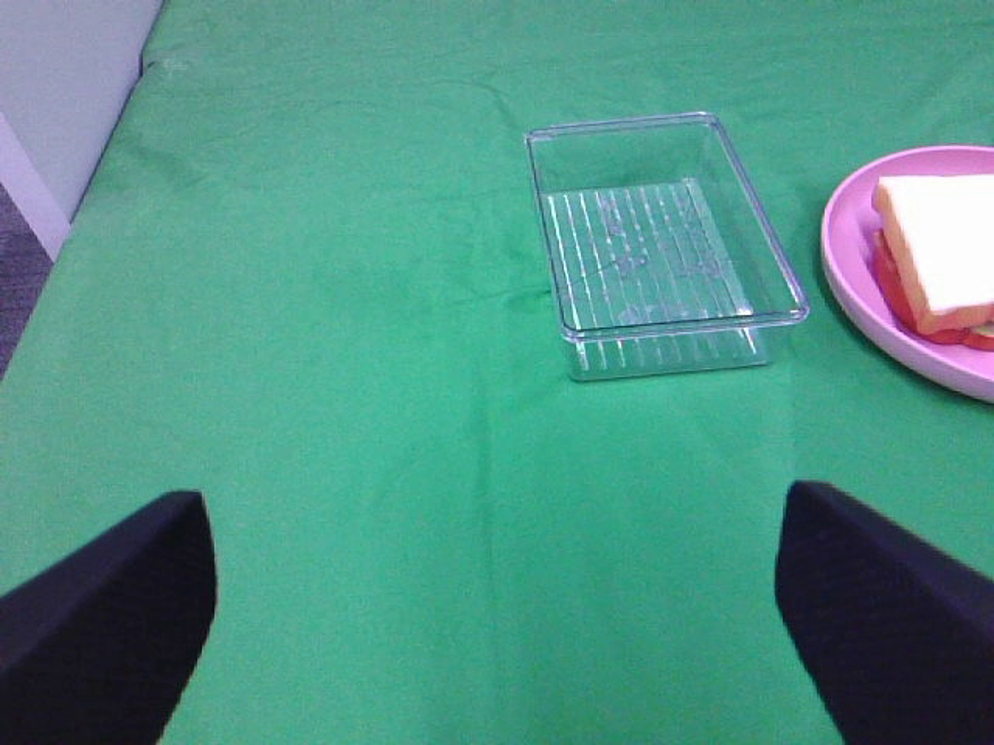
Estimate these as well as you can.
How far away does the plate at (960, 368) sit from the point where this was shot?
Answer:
40.5 centimeters
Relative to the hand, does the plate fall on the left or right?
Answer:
right
